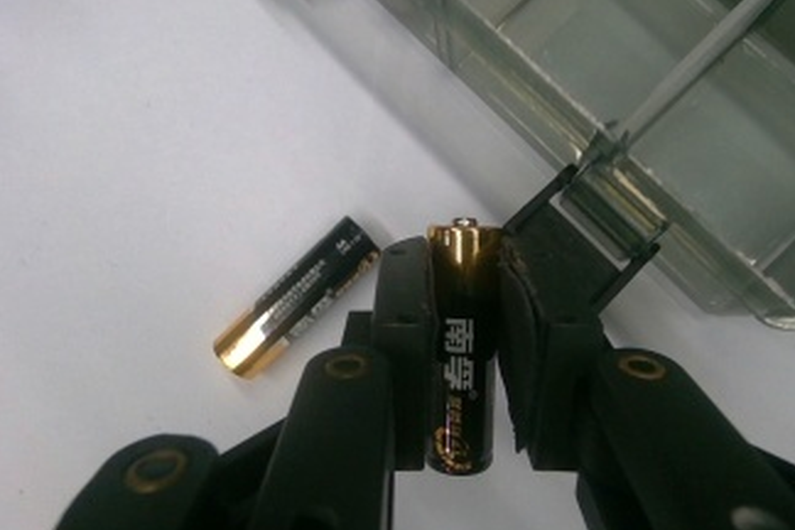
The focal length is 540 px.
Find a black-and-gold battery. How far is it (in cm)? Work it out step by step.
Pixel: (462, 241)
Endpoints: (463, 219), (463, 474)
Apparent size = 474 - 219 = 255 px
Physical size ≈ 4.7 cm
Depth = focal length × physical size / apparent size = 540 × 4.7 / 255 = 10.0 cm
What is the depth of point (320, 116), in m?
0.15
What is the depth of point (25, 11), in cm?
16.5
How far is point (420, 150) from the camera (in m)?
0.15
